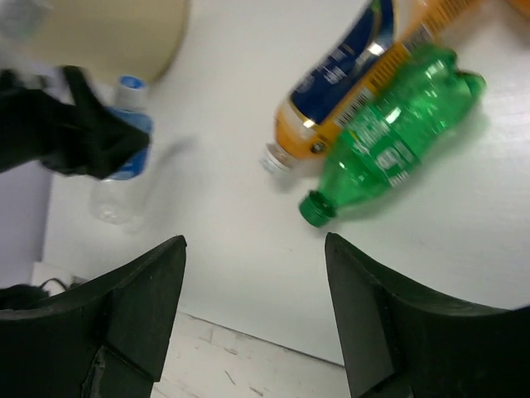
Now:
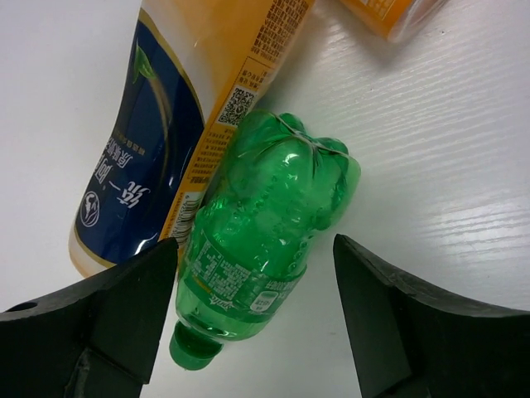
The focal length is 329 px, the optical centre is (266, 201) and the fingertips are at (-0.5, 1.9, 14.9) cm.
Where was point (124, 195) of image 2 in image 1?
[331, 76]
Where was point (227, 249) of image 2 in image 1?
[379, 112]
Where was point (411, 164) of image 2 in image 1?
out of view
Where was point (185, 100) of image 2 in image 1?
[388, 26]
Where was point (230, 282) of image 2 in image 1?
[374, 134]
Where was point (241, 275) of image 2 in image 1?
[383, 130]
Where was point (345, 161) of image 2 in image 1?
[472, 79]
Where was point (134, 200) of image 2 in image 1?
[336, 80]
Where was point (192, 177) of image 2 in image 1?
[371, 78]
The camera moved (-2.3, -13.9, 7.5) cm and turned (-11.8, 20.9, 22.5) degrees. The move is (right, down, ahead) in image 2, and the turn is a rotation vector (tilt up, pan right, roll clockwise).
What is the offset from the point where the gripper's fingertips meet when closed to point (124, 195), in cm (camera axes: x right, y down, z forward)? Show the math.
In image 1: (331, 76)
Lens distortion: small
With the camera's turn undone = (331, 76) rotated by (11.8, -20.9, -22.5) degrees = (137, -6)
Disparity in y = -6 - 195 = -201 px
Pixels from centre = -6 - 201 = -207 px
Depth = (focal length × move down - pixels from centre × move ahead) / disparity = (329 × (-13.9) - (-207) × 7.5) / (-201) = (-4573.1 - (-1552.5)) / (-201) = -3020.6 / (-201) = 15.0 cm
Right of the camera = (x - centre x) × depth / focal length = (124 - 266) × 15.0 / 329 = -6.5 cm
Down from the camera = (y - centre y) × depth / focal length = (195 - 201) × 15.0 / 329 = -0.3 cm
From the fingertips = (right, down, depth) - fingertips = (-6.5, -0.3, 15.0) - (-0.5, 1.9, 14.9) = (-6.0, -2.2, 0.1) cm
Between the fingers? no
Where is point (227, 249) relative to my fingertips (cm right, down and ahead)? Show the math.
In image 1: (379, 112)
Lens distortion: small
With the camera's turn undone = (379, 112) rotated by (11.8, -20.9, -22.5) degrees = (204, 24)
Disparity in y = 24 - 249 = -225 px
Pixels from centre = 24 - 201 = -177 px
Depth = (focal length × move down - pixels from centre × move ahead) / disparity = (329 × (-13.9) - (-177) × 7.5) / (-225) = (-4573.1 - (-1327.5)) / (-225) = -3245.6 / (-225) = 14.4 cm
Right of the camera = (x - centre x) × depth / focal length = (227 - 266) × 14.4 / 329 = -1.7 cm
Down from the camera = (y - centre y) × depth / focal length = (249 - 201) × 14.4 / 329 = 2.1 cm
From the fingertips = (right, down, depth) - fingertips = (-1.7, 2.1, 14.4) - (-0.5, 1.9, 14.9) = (-1.2, 0.2, -0.5) cm
Between the fingers? yes
